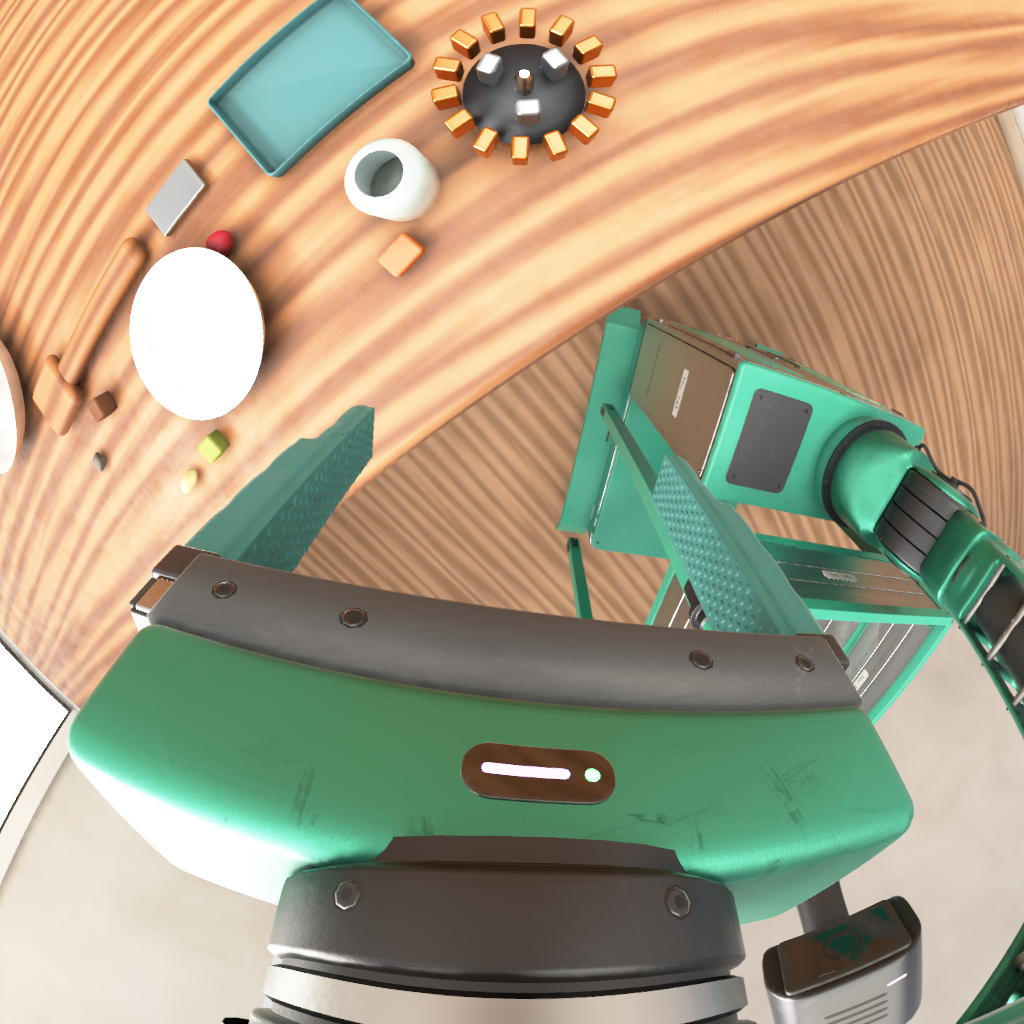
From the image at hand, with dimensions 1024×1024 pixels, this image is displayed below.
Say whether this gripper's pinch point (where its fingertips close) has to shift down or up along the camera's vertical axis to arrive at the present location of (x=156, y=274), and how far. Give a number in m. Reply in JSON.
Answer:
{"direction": "up", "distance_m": 0.229}

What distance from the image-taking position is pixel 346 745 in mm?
51

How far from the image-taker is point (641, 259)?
1.323 feet

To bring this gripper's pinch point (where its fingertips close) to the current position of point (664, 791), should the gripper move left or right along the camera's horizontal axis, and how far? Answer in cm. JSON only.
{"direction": "right", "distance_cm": 1.7}

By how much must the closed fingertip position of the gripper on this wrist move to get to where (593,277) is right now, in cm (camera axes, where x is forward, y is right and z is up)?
(20.8, 7.6, 20.0)

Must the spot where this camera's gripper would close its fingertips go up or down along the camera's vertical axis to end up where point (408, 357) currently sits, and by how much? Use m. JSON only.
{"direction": "up", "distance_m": 0.131}

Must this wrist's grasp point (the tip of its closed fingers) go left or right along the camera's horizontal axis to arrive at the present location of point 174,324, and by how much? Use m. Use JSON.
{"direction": "left", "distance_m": 0.391}

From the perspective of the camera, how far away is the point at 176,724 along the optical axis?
0.046 metres

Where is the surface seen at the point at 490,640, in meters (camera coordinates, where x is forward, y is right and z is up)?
(0.073, -0.003, -0.020)

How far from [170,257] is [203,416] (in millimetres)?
181

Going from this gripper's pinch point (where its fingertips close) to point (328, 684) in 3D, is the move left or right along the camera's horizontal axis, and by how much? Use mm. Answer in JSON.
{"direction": "left", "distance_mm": 27}

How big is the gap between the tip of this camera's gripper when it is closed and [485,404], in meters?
1.219

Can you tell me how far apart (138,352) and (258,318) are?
0.542 feet

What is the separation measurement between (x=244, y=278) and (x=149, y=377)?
0.182 meters

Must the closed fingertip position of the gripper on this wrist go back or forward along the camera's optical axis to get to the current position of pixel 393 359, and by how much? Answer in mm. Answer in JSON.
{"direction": "forward", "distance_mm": 253}

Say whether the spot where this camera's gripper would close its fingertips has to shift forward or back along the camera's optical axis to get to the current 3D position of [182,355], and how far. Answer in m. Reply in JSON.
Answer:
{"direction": "forward", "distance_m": 0.234}

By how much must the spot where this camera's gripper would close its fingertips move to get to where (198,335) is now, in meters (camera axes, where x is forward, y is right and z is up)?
(0.224, -0.357, 0.174)

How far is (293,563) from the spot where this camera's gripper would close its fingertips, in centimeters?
11.0

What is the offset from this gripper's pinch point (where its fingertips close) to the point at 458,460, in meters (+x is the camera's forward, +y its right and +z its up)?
(1.273, -0.170, 0.136)

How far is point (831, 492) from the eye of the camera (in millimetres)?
590
